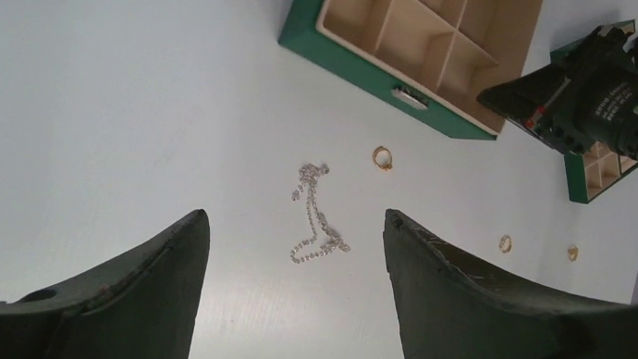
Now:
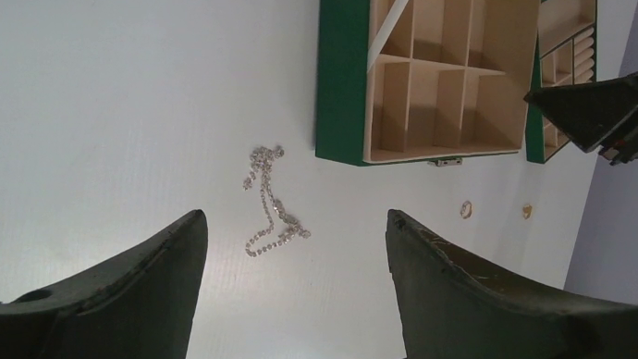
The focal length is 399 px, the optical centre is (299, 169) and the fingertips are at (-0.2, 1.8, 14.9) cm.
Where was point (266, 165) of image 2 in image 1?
[312, 180]
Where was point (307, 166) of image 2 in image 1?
[350, 185]
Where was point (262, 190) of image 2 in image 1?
[308, 202]
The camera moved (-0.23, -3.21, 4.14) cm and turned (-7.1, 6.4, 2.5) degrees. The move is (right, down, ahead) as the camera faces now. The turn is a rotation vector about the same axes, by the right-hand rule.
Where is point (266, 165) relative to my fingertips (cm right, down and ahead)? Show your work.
Match in image 1: (312, 180)
Lens distortion: small
Without the rotation = (312, 180) rotated by (7.1, -6.4, -2.5) degrees = (267, 131)
Shift in y = 131 - 165 = -34 px
Pixels from centre = 131 - 169 = -38 px
Depth = (focal length * move down - pixels from centre * move ahead) / shift = (399 * (-3.21) - (-38) * 4.14) / (-34) = (-1280.79 - (-157.32)) / (-34) = -1123.47 / (-34) = 33.0 cm
Right of the camera = (x - centre x) * depth / focal length = (266 - 299) * 33.0 / 399 = -2.7 cm
Down from the camera = (y - centre y) * depth / focal length = (165 - 169) * 33.0 / 399 = -0.3 cm
Offset = (right, down, depth) - fingertips = (-2.7, -0.3, 33.0) - (-0.2, 1.8, 14.9) = (-2.5, -2.1, 18.1) cm
Between the fingers? no
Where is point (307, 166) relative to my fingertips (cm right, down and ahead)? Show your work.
Match in image 1: (350, 185)
Lens distortion: small
Without the rotation = (350, 185) rotated by (7.1, -6.4, -2.5) degrees = (305, 134)
Shift in y = 134 - 166 = -32 px
Pixels from centre = 134 - 169 = -35 px
Depth = (focal length * move down - pixels from centre * move ahead) / shift = (399 * (-3.21) - (-35) * 4.14) / (-32) = (-1280.79 - (-144.9)) / (-32) = -1135.89 / (-32) = 35.5 cm
Right of the camera = (x - centre x) * depth / focal length = (307 - 299) * 35.5 / 399 = 0.7 cm
Down from the camera = (y - centre y) * depth / focal length = (166 - 169) * 35.5 / 399 = -0.3 cm
Offset = (right, down, depth) - fingertips = (0.7, -0.3, 35.5) - (-0.2, 1.8, 14.9) = (0.9, -2.1, 20.6) cm
Between the fingers? no
